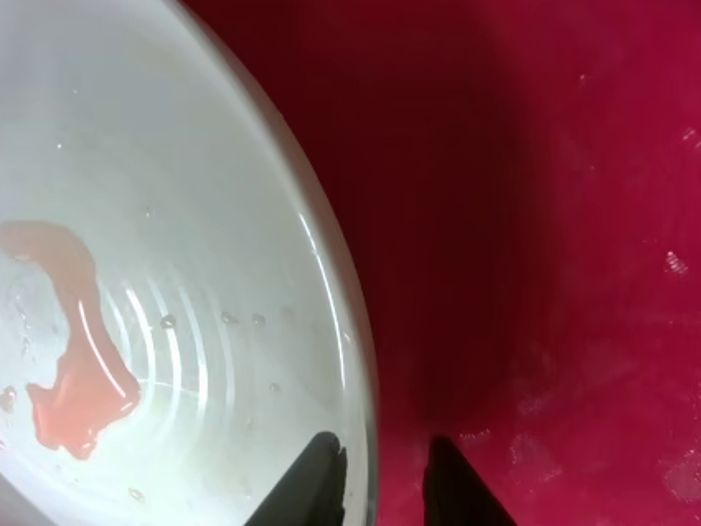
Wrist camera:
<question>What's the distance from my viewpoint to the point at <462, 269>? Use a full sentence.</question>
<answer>Relative to the camera, the point at <462, 269> sits at a depth of 91 mm.</answer>
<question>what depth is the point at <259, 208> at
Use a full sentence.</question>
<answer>Along the camera's viewing axis, the point at <259, 208> is 97 mm out.</answer>
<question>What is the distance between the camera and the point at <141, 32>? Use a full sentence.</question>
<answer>The point at <141, 32> is at a depth of 96 mm.</answer>
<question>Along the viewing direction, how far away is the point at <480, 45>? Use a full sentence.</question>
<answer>Measured from the camera, the point at <480, 45> is 80 mm away.</answer>
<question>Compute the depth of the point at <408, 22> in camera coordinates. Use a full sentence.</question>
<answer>The point at <408, 22> appears at a camera distance of 83 mm.</answer>
